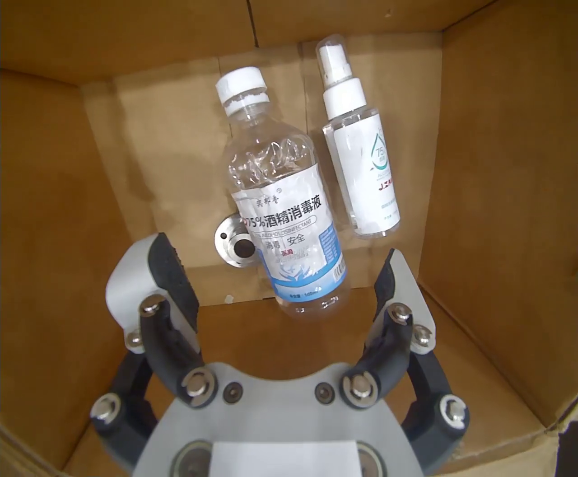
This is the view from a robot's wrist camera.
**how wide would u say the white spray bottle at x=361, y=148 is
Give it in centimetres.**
3.9

